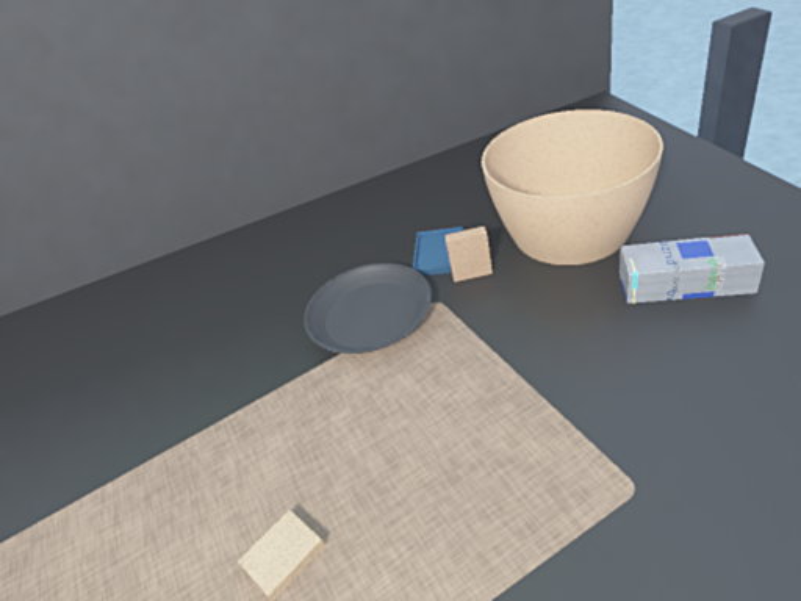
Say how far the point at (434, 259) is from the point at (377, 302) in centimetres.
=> 10.3
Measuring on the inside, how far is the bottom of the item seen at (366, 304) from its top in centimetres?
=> 1.5
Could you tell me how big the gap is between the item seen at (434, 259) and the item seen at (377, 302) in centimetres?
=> 1.1
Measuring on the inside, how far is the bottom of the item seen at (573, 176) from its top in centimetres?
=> 11.2
